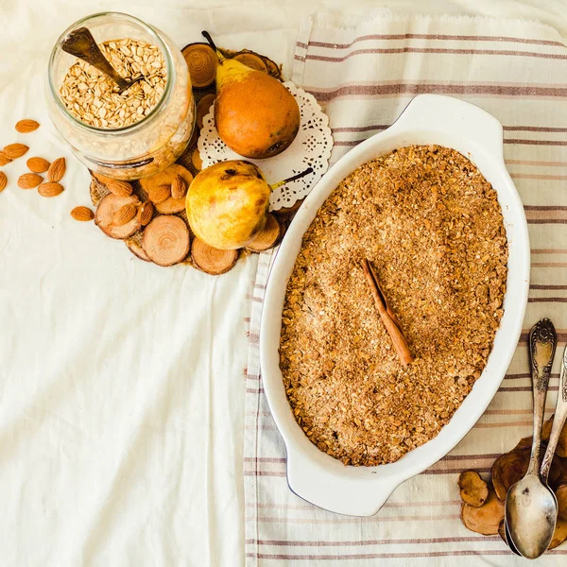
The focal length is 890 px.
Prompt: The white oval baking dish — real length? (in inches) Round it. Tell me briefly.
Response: around 13 inches

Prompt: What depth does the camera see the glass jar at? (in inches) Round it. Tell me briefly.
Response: 27 inches.

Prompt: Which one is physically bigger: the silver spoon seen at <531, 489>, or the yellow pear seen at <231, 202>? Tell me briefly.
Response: The silver spoon is physically larger.

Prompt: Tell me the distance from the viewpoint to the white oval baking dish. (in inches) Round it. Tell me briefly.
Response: The white oval baking dish sits about 28 inches away.

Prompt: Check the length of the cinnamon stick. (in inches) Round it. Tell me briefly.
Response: I'd say 3 inches.

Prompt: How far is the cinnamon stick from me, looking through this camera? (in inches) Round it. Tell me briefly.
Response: The cinnamon stick sits about 27 inches away.

